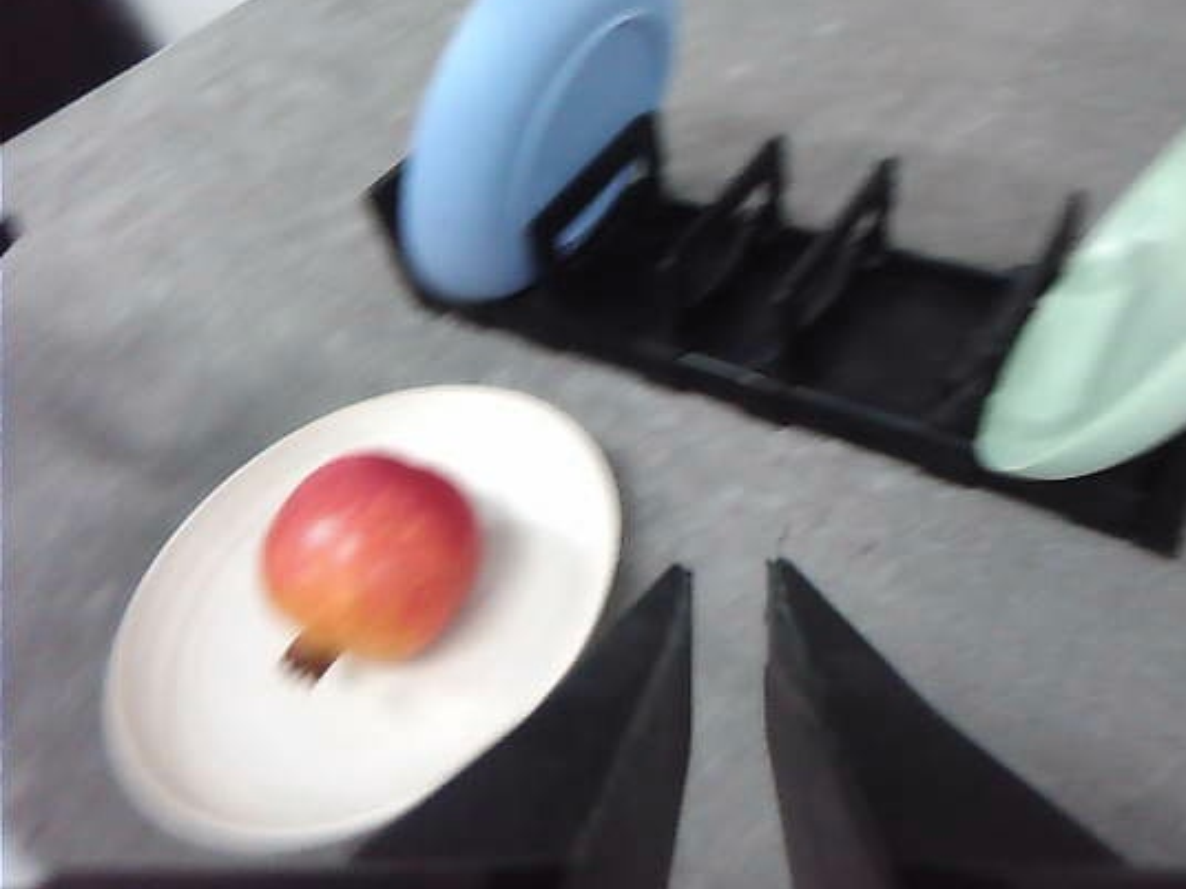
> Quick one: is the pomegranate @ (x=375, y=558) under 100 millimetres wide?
Yes
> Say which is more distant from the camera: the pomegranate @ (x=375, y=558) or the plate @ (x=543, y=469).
the plate
